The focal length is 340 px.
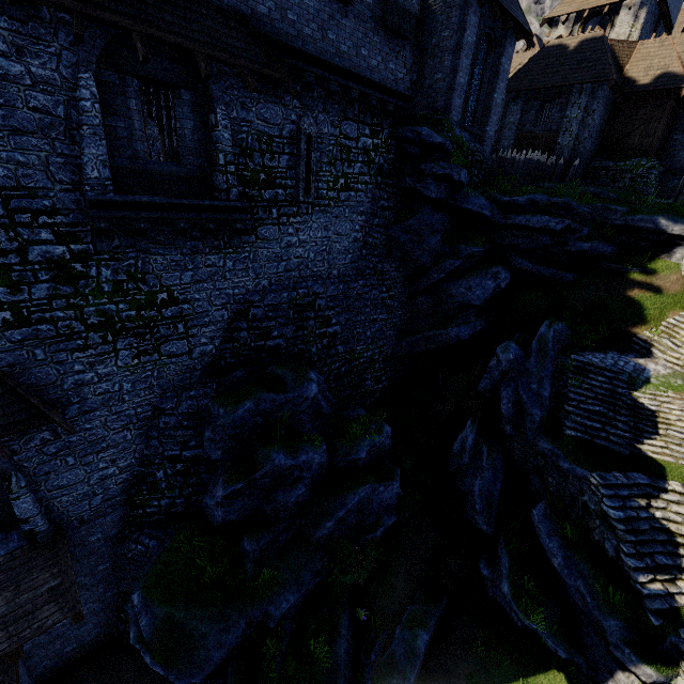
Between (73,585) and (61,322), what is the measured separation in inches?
278

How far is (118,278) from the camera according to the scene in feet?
30.8

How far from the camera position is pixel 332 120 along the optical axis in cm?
1222

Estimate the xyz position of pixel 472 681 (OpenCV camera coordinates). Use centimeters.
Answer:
(437, 1132, 1141)

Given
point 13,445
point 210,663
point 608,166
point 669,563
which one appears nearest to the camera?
point 13,445

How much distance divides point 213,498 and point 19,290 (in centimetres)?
777

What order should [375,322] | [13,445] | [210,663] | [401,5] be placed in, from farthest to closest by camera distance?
1. [375,322]
2. [401,5]
3. [210,663]
4. [13,445]

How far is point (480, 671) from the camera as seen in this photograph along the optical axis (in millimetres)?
11609

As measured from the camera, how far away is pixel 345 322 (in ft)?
51.9

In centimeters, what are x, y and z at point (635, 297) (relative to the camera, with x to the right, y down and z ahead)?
(1548, -234, 1805)

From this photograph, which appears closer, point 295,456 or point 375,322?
point 295,456

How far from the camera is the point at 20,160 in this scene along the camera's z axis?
24.2ft

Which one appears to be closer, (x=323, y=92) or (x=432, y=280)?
(x=323, y=92)

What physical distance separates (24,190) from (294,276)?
7.88m

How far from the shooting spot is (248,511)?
11.5 m

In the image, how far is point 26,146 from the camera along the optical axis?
736cm

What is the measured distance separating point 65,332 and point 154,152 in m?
20.6

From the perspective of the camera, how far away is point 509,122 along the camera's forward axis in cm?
2405

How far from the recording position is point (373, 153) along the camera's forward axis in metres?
14.0

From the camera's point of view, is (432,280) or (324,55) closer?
(324,55)

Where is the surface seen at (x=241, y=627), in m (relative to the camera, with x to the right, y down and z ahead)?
(-3.00, 8.50, 10.17)

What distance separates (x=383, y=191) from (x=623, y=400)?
13.3 meters

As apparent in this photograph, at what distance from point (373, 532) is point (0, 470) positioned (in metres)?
11.6
